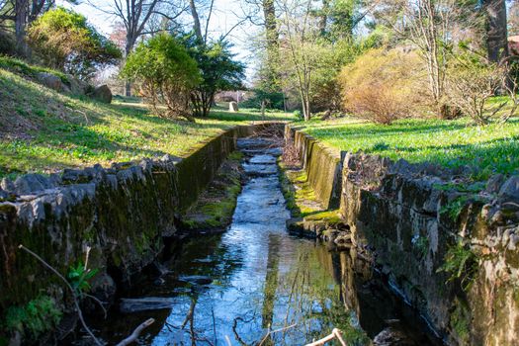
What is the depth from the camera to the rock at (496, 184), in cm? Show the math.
Opposite edges: (500, 173), (489, 193)
Physical span parallel to the image plane ≈ 20.1 cm
Span in the image = sqrt((500 - 489)^2 + (193 - 173)^2) = 23 px
Focal length ≈ 560 px
Distance = focal length * physical span / span in the image = 560 * 20.1 / 23 = 489.4 cm
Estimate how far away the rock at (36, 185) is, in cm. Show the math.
Opposite edges: (14, 186), (50, 179)
Physical span parallel to the image plane ≈ 35.1 cm
Span in the image = sqrt((50 - 14)^2 + (186 - 179)^2) = 37 px
Distance = focal length * physical span / span in the image = 560 * 35.1 / 37 = 531.2 cm
